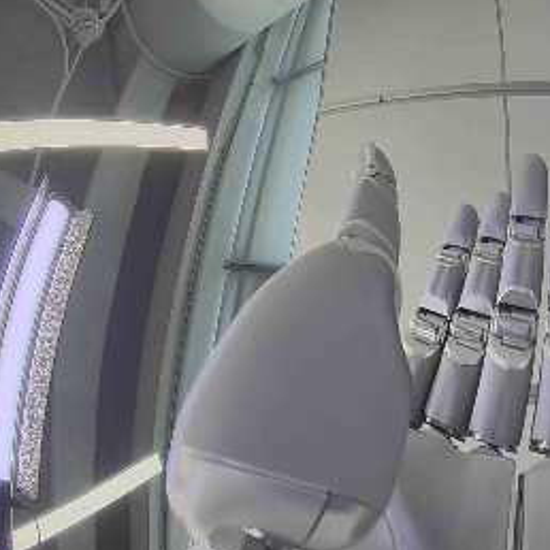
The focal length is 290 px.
How far does pixel (267, 67) lie from the point of view of this shot? [centimetres] No need to be exact.
203 centimetres
If you stretched a string from pixel (241, 158) straight to pixel (327, 216), how long would it be? [centimetres] No need to be exact.
112 centimetres
What depth would a depth sensor at the camera report for pixel (378, 126)? [centimetres] No need to be exact.
103 centimetres
